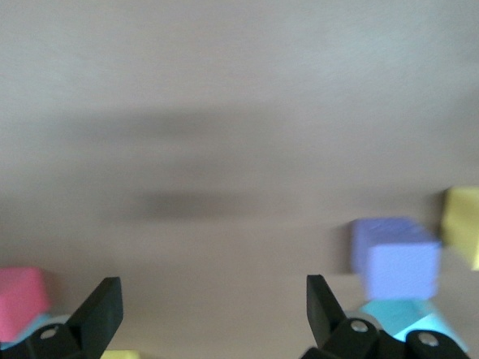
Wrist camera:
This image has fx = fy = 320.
Q1. Is the pink block at (10,297) higher or lower than the gripper's aim point in the wrist camera, and by what distance? Measure in cm. Digits only. Positive means up.
A1. -10.9

Q2. Relative to where the hand is now, is the laid purple block at (394,253) left or right?
A2. right

Q3. Estimate the straight-line distance from the gripper tips to the yellow block at (467,224). Measure in cm. Digits only.
A3. 27.0

Q4. How far must I translate sideways so my jaws align with the pink block at (10,297)? Measure in cm. Digits only. Count right as positive.
A4. -23.9

Q5. remaining end effector advance to the pink block at (10,297)? Measure in cm. Digits only.
A5. 17.5

Q6. Measured only along the gripper's pointing direction, how far away from the fingertips is the laid purple block at (394,253)? Measure in cm. Digits only.
A6. 12.1

